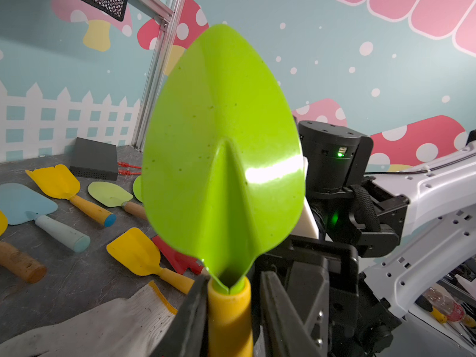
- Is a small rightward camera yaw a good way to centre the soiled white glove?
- no
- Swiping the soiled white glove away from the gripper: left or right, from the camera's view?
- left
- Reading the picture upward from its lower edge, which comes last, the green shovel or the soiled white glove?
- the green shovel
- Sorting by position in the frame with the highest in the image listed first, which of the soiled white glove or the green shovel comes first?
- the green shovel
